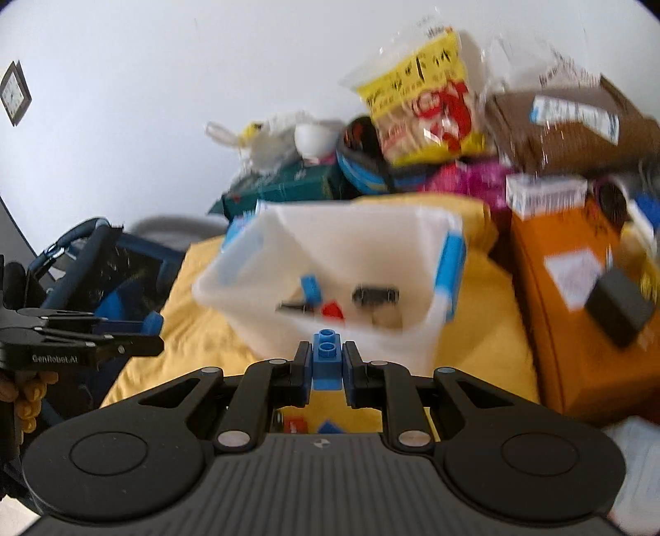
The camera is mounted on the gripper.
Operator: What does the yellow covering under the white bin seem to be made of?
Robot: It seems to be made of fabric.
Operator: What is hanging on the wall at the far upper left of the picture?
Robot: A small dark-framed clock or picture
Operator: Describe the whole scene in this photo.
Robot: A black gripper holds a blue toy brick in front of a white plastic bin with a few small pieces inside, resting on a yellow covering. Packets, boxes and other clutter are piled behind it and to the right, against a pale wall. Another black robotic gripper and part of a hand can be seen on the left.
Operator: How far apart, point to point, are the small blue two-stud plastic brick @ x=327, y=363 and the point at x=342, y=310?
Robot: 30.4 centimeters
